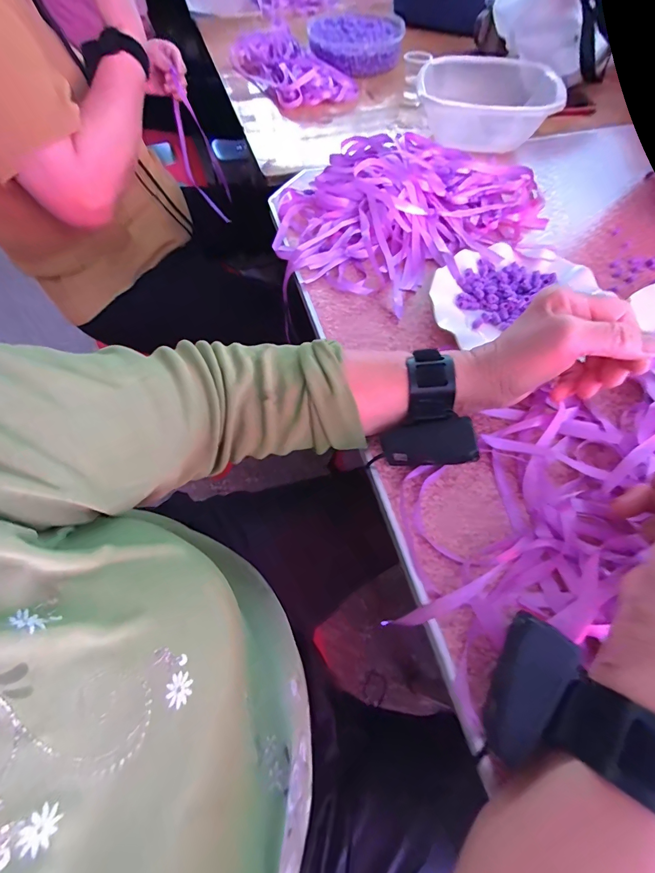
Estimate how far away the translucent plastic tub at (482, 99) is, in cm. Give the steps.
Edges: (416, 89), (566, 100)
Real span: about 24.2 cm
Apparent span = sqrt((566 - 416)^2 + (100 - 89)^2) = 150 px
Focal length: about 370 px
Distance from the camera = focal length * real span / apparent span = 370 * 24.2 / 150 = 59.7 cm
